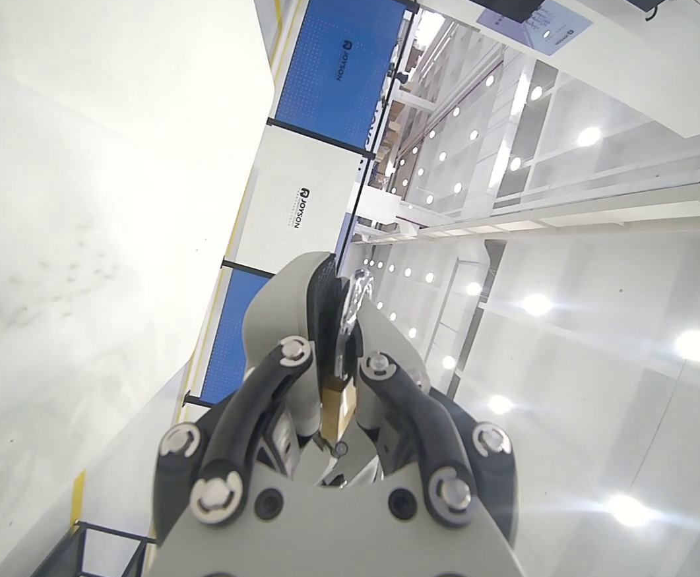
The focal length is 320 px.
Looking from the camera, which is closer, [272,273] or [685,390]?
[272,273]

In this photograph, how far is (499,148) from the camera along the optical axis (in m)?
8.714

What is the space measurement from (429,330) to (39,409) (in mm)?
11209

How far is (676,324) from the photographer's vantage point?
6.111m

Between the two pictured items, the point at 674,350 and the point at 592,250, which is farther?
the point at 592,250

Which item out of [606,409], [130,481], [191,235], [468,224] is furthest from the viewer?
[468,224]

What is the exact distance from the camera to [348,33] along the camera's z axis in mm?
2985

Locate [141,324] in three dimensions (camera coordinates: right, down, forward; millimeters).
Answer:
(-257, 44, 377)

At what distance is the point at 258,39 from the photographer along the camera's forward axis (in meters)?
0.434

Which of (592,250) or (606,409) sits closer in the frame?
(606,409)

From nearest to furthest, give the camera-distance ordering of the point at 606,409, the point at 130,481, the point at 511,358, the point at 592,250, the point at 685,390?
1. the point at 130,481
2. the point at 685,390
3. the point at 606,409
4. the point at 592,250
5. the point at 511,358

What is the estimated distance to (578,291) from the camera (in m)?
7.987

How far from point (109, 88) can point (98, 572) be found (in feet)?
11.227

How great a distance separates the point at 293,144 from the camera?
3139 mm

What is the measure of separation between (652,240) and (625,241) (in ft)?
1.789

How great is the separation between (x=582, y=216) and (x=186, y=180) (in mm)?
8888

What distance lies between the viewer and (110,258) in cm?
26.5

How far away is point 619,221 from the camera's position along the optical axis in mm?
6677

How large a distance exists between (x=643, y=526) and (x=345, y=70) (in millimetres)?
9633

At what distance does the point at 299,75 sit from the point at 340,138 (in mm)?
715

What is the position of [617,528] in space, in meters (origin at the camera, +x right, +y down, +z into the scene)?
(5.576, 4.995, 6.108)

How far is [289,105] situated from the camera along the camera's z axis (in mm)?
3070

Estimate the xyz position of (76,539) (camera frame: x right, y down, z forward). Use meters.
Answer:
(-1.605, 1.476, 1.665)
